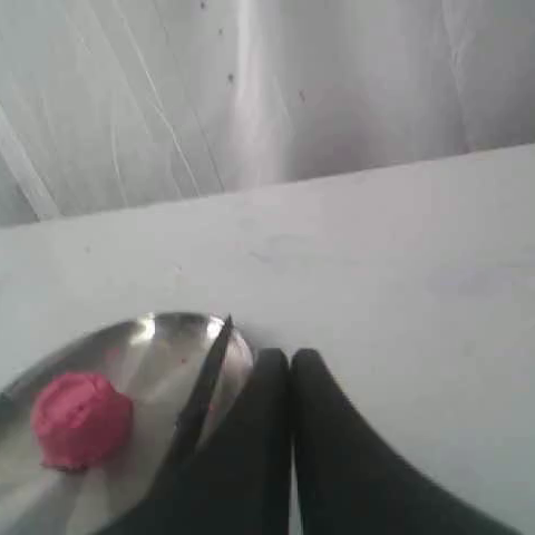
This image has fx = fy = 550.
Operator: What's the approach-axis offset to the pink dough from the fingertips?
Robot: About 0.252 m
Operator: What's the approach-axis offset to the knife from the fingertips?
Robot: About 0.289 m
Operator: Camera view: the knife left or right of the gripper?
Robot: Left
